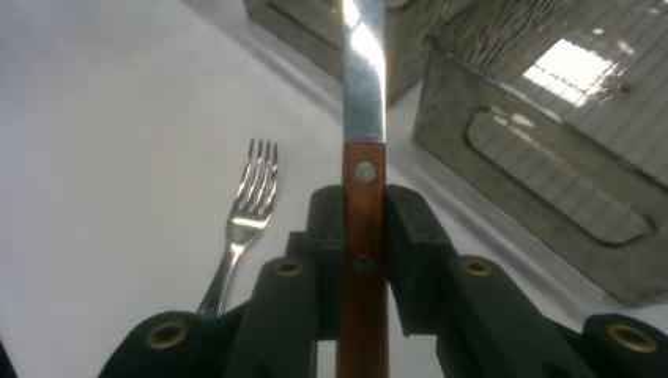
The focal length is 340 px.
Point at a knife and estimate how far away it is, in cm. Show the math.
Position in the image: (363, 342)
Opposite edges: (344, 189), (383, 189)
Span in the image = 383 - 344 = 39 px
Real span: about 1.0 cm
Distance from the camera = focal length * real span / span in the image = 340 * 1.0 / 39 = 8.7 cm
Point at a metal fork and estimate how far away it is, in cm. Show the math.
Position in the image: (249, 216)
Opposite edges: (225, 226), (257, 236)
Span in the image = sqrt((257 - 225)^2 + (236 - 226)^2) = 34 px
Real span: about 2.0 cm
Distance from the camera = focal length * real span / span in the image = 340 * 2.0 / 34 = 20.0 cm
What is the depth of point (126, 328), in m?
0.179
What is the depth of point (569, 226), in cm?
15.9
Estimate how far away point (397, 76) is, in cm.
20.6
